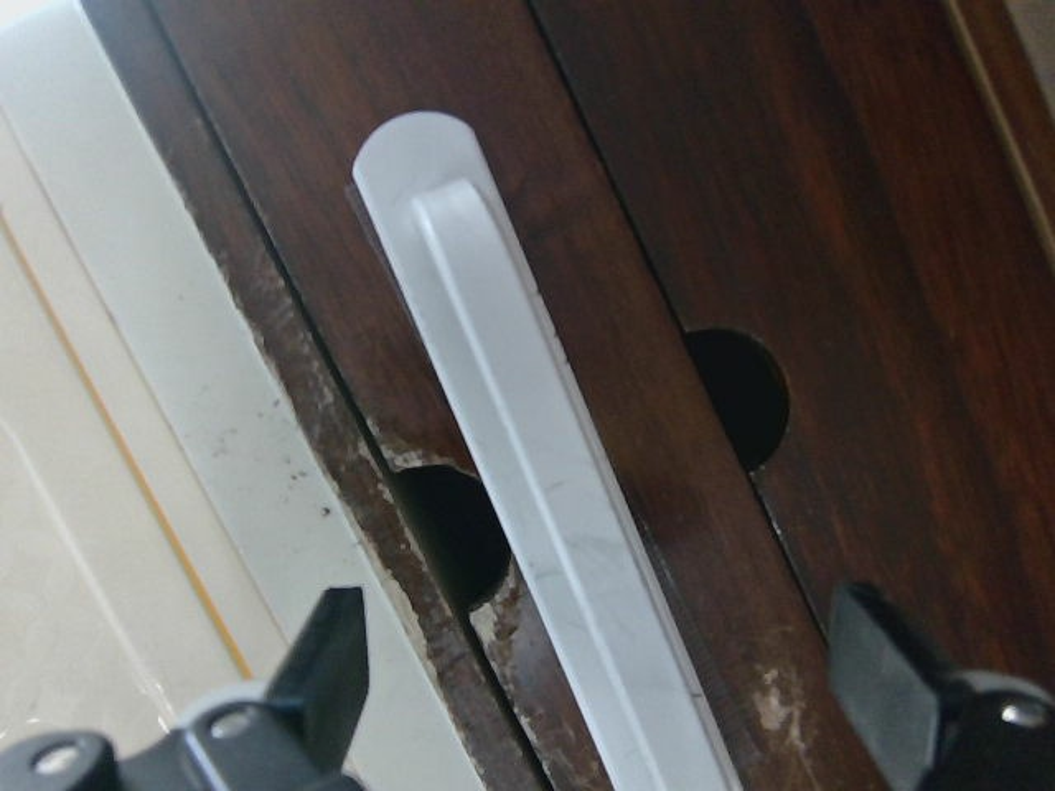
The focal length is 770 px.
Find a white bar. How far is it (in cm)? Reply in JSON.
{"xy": [422, 177], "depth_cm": 17.4}
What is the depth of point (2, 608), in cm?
18.5
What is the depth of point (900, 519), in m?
0.201
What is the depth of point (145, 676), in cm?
18.8
